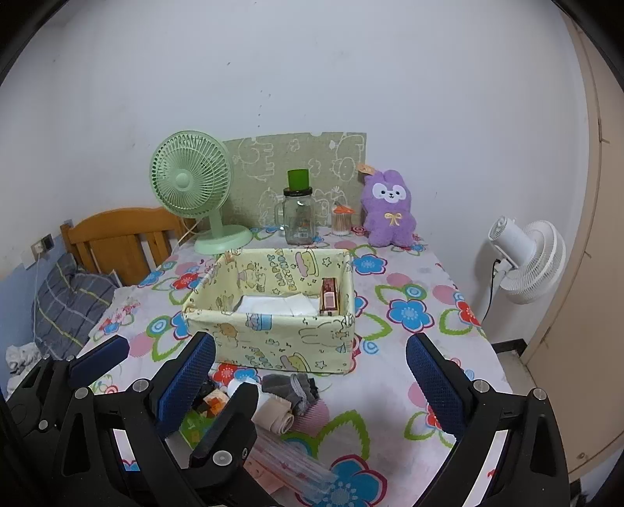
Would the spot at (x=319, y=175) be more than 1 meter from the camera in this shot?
no
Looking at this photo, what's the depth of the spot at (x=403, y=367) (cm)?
about 27.4 centimeters
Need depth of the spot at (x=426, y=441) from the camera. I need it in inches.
about 7.1 inches
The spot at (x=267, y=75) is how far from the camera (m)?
about 0.504 meters
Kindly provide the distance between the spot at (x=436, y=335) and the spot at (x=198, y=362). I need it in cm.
about 33.4 centimeters
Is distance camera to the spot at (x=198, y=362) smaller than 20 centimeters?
yes
